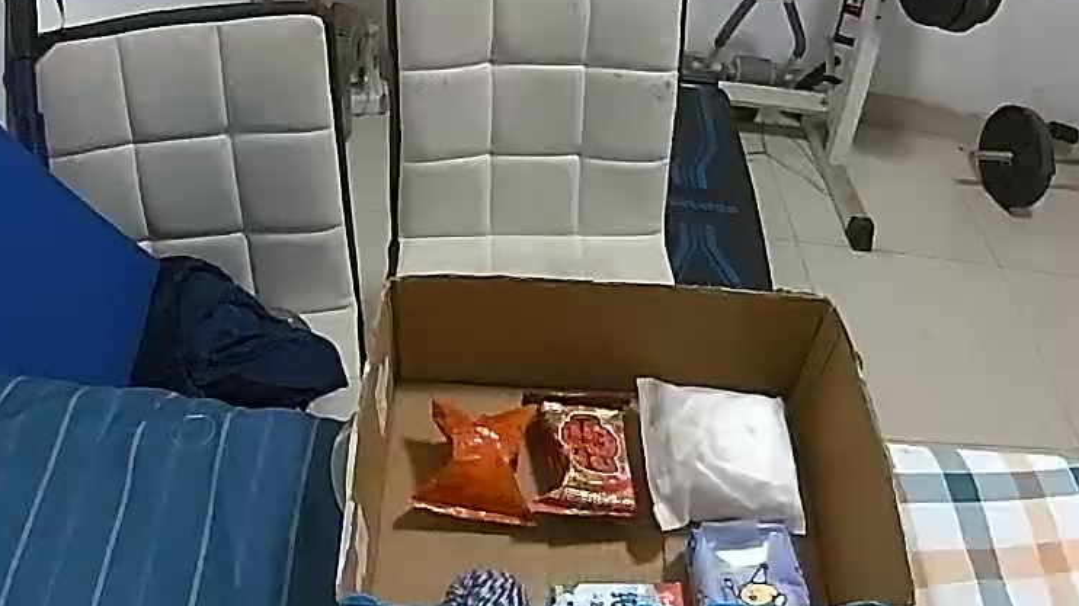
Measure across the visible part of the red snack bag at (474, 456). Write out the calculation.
Physical size ~ 7.2 cm
Edge pixels: (469, 520), (478, 415)
Apparent size = sqrt((478 - 469)**2 + (520 - 415)**2) = 105 px
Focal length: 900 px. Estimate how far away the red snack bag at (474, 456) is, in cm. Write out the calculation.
Depth = focal length * physical size / apparent size = 900 * 7.2 / 105 = 61.7 cm
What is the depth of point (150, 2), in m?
1.37
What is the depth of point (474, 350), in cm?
67.4
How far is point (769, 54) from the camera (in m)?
2.12
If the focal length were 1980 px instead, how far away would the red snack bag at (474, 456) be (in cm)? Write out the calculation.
Depth = focal length * physical size / apparent size = 1980 * 7.2 / 105 = 135.8 cm
